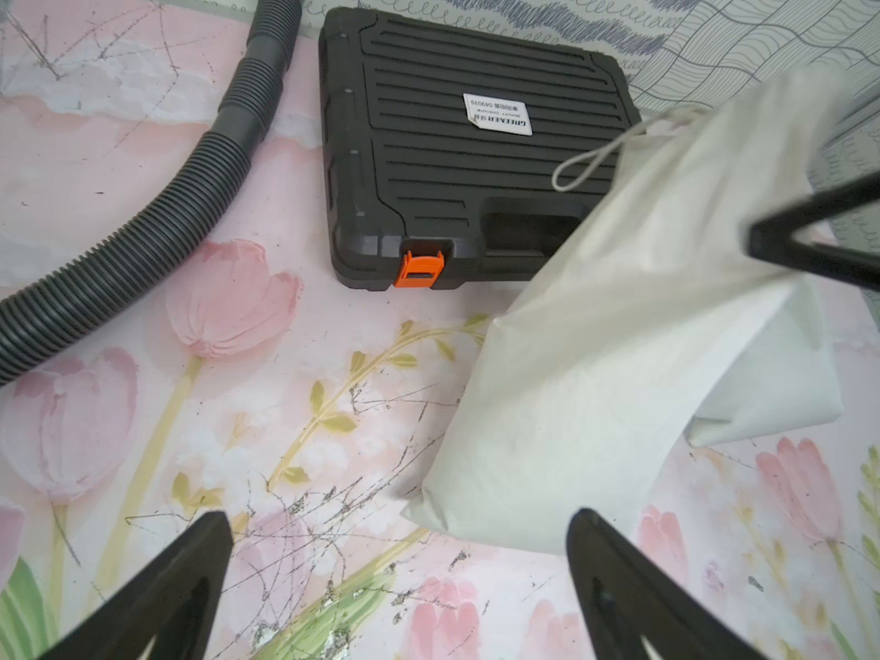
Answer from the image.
Say the move that gets the fingers lined up with the black ribbed tool case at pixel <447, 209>. (Unit: cm) A rough figure will do.
right: 4, up: 3
How far is the orange latch laterally from where the fingertips are, in cm? A rough figure will do.
right: 2
Which side of the fingers is the bag at pixel <612, 349> on, and how far over, in cm? A rough figure will do.
right: 12
Along the tool's pointing axis, how far past the tip is the bag at pixel <612, 349>, in cm? A rough figure will do. Leave out the unit.
11
how far ahead along the gripper direction is the black ribbed tool case
(Unit: cm) A rough figure will do. Leave out the unit.
26
